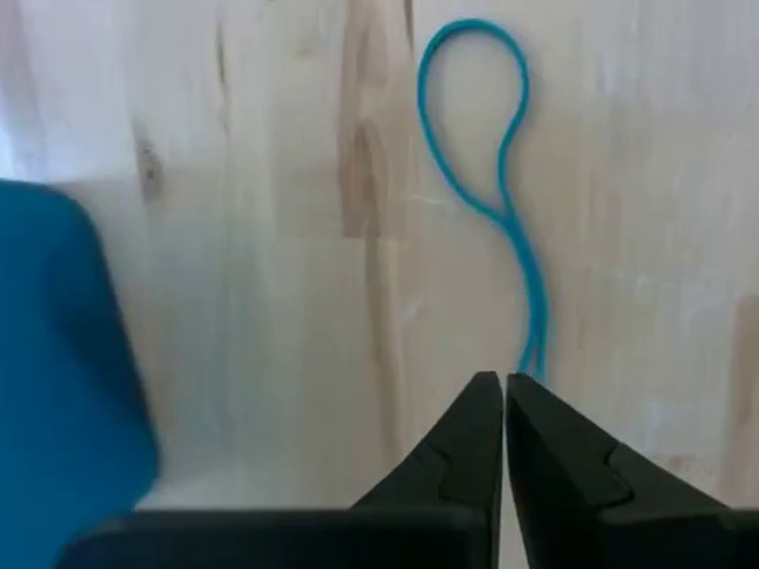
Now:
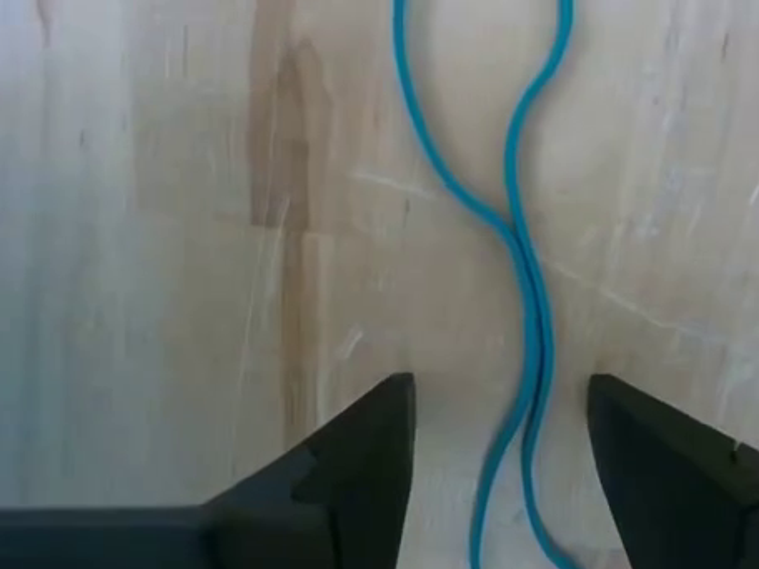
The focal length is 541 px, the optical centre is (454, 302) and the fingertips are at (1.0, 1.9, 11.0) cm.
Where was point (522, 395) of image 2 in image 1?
[531, 333]
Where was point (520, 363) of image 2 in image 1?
[526, 312]
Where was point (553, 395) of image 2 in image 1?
[552, 333]
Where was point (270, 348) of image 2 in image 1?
[362, 317]
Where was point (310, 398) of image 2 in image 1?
[391, 350]
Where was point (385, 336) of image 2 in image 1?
[436, 302]
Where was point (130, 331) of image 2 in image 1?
[280, 316]
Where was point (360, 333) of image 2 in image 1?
[419, 301]
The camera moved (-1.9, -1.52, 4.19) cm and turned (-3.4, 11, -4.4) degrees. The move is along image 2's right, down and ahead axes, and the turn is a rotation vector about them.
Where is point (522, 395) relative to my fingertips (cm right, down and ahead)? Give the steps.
Same point in image 1: (531, 333)
Lens distortion: small
Corrected for the turn = (531, 333) rotated by (3.4, -11, 4.4) degrees = (425, 302)
Disparity in x = 425 − 522 = -97 px
Pixels from centre = 425 − 454 = -29 px
Depth = (focal length × move right − pixels from centre × move ahead) ÷ disparity = (541 × (-1.9) − (-29) × 4.19) ÷ (-97) = (-1027.9 − (-121.51)) ÷ (-97) = -906.39 ÷ (-97) = 9.3 cm
Right of the camera = (x − centre x) × depth ÷ focal length = (522 − 454) × 9.3 ÷ 541 = 1.2 cm
Down from the camera = (y − centre y) × depth ÷ focal length = (395 − 302) × 9.3 ÷ 541 = 1.6 cm
From the fingertips = (right, down, depth) − fingertips = (1.2, 1.6, 9.3) − (1.0, 1.9, 11.0) = (0.2, -0.3, -1.7) cm
Between the fingers? yes
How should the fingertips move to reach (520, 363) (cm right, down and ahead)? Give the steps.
Same point in image 1: (526, 312)
Lens distortion: small
Corrected for the turn = (526, 312) rotated by (3.4, -11, 4.4) degrees = (422, 281)
Disparity in x = 422 − 520 = -98 px
Pixels from centre = 422 − 454 = -32 px
Depth = (focal length × move right − pixels from centre × move ahead) ÷ disparity = (541 × (-1.9) − (-32) × 4.19) ÷ (-98) = (-1027.9 − (-134.08)) ÷ (-98) = -893.82 ÷ (-98) = 9.1 cm
Right of the camera = (x − centre x) × depth ÷ focal length = (520 − 454) × 9.1 ÷ 541 = 1.1 cm
Down from the camera = (y − centre y) × depth ÷ focal length = (363 − 302) × 9.1 ÷ 541 = 1.0 cm
From the fingertips = (right, down, depth) − fingertips = (1.1, 1.0, 9.1) − (1.0, 1.9, 11.0) = (0.1, -0.9, -1.9) cm
Between the fingers? maybe
